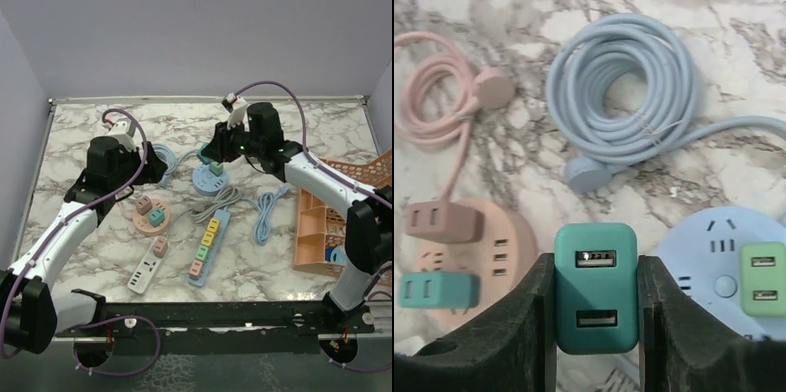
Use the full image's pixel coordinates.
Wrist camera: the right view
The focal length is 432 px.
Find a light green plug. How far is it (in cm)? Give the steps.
Location: (766, 279)
Edges: (765, 242), (766, 316)
Size in the image = sqrt((766 - 765)^2 + (316 - 242)^2) = 74 px
Actual size: about 3.9 cm
Distance = focal length * actual size / size in the image = 432 * 3.9 / 74 = 22.8 cm
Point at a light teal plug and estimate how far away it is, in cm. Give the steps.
Location: (437, 290)
Edges: (398, 288), (479, 290)
Size in the image = sqrt((479 - 398)^2 + (290 - 288)^2) = 81 px
Actual size: about 5.8 cm
Distance = focal length * actual size / size in the image = 432 * 5.8 / 81 = 30.9 cm
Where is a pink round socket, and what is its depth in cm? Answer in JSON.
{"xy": [501, 237], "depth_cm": 34.9}
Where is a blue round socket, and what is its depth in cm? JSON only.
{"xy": [705, 242], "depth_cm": 29.1}
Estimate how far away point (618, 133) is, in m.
0.323
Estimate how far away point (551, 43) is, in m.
0.417
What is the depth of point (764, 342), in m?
0.035
